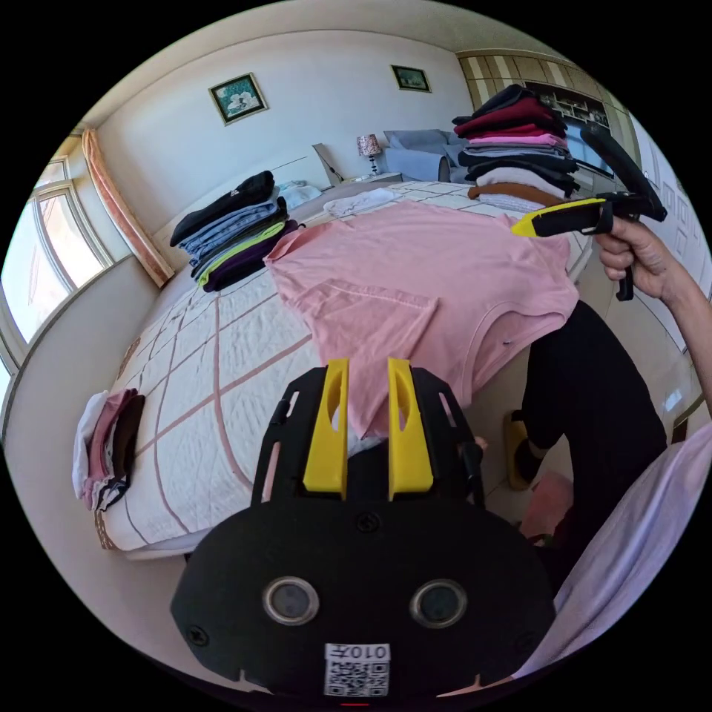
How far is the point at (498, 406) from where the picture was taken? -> It's about 27.9 inches away.
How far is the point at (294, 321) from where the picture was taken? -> It's about 13.1 inches away.
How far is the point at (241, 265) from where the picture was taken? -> It's about 22.7 inches away.
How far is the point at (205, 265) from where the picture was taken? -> It's about 21.2 inches away.
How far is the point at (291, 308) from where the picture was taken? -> It's about 12.9 inches away.
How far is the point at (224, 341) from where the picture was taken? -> It's about 14.6 inches away.
